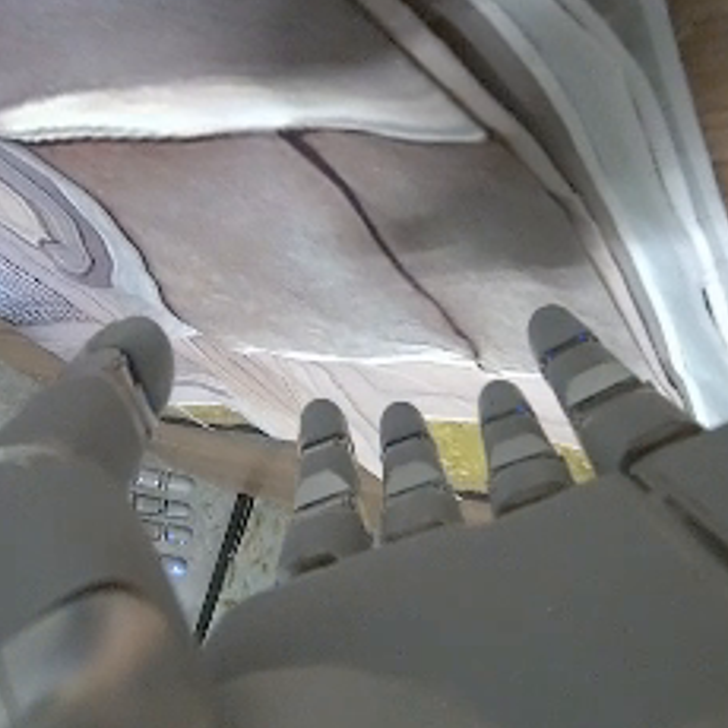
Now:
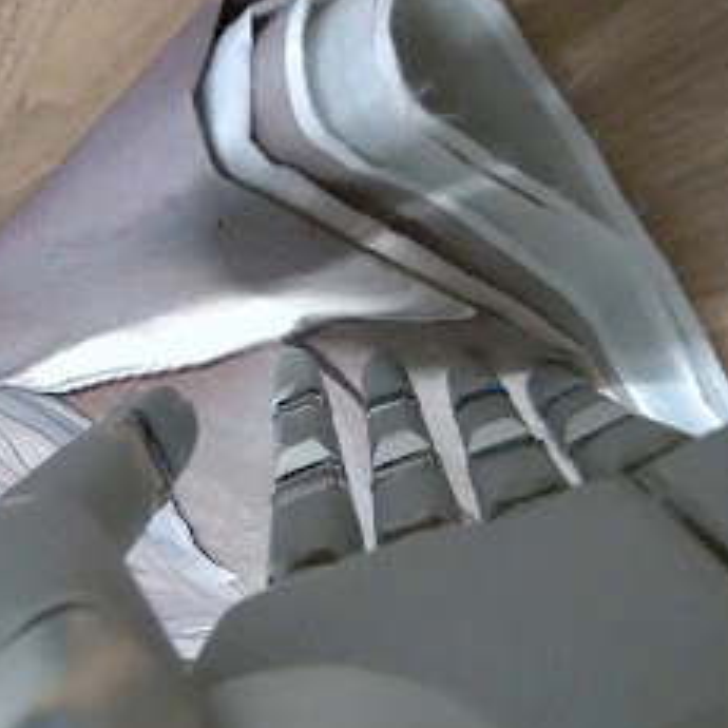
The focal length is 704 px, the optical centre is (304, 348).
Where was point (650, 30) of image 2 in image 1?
out of view
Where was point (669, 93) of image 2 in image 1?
out of view
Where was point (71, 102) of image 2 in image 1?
out of view
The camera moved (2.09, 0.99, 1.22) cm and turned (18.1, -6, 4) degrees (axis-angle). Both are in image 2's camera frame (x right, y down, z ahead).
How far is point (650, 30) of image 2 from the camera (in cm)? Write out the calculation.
Same point in image 1: out of view, so can't triangulate
Depth ≈ 12.9 cm
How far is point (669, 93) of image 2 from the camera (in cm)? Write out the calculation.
Same point in image 1: out of view, so can't triangulate
Depth ≈ 13.6 cm
